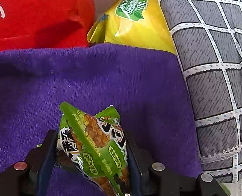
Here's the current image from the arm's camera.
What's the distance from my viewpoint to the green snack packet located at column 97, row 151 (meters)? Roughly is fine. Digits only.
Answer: 0.08
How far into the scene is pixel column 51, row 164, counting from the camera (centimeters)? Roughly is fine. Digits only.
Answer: 9
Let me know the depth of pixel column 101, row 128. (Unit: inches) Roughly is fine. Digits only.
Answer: 3
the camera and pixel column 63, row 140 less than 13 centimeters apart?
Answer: yes
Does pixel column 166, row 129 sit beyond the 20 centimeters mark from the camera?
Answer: no
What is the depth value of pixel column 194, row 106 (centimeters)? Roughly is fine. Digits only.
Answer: 12
